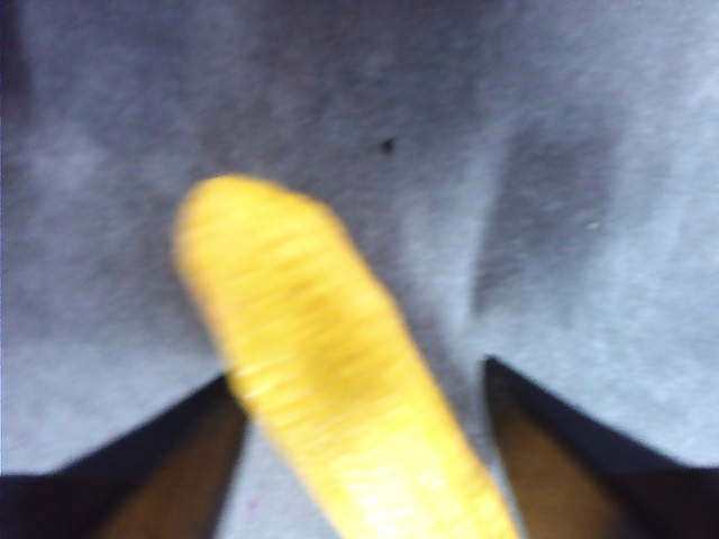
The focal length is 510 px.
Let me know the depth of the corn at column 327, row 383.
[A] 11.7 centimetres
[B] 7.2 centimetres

A

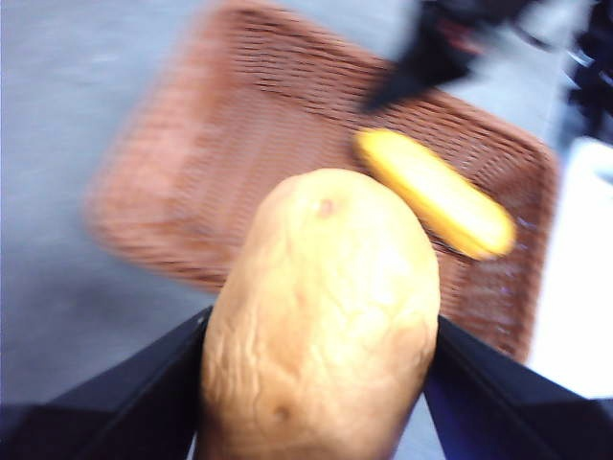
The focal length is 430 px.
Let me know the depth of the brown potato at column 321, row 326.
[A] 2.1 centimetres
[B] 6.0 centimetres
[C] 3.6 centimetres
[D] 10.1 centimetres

D

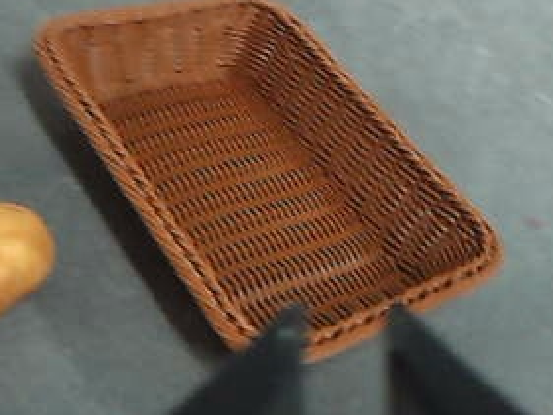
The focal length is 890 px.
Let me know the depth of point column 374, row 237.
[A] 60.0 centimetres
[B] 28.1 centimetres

A

